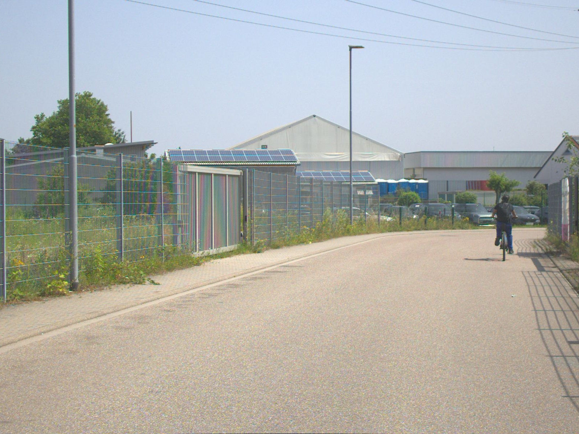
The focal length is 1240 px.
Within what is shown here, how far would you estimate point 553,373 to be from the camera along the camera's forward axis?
10.8 meters

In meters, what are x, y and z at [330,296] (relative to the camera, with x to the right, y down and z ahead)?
(0.61, 1.17, 18.40)

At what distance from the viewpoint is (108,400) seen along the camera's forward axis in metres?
9.00

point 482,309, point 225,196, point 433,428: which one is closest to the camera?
point 433,428

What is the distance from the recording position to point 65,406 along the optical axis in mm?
8761

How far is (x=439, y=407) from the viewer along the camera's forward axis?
8966mm

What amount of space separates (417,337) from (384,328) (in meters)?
0.94

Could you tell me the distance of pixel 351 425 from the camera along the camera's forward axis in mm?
8161

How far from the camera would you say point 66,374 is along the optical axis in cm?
1024

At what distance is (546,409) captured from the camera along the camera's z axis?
9.01 m

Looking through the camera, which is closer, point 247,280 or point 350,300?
point 350,300

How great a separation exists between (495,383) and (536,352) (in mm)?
2266

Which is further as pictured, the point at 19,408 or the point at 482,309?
the point at 482,309

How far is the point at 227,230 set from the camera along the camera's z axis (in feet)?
95.1

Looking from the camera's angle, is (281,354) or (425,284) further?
(425,284)

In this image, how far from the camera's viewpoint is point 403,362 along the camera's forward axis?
11318 mm

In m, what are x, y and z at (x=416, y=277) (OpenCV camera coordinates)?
(2.35, 1.11, 23.03)

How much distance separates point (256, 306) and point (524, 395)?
7.38 metres

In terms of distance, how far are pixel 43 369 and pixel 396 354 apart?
344cm

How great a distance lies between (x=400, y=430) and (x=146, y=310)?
8.28 meters

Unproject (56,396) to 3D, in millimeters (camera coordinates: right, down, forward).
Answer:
(-1737, 1330, 9252)

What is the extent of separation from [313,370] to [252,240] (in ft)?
67.1

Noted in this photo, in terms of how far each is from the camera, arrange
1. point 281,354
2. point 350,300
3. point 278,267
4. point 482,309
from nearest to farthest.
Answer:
point 281,354, point 482,309, point 350,300, point 278,267
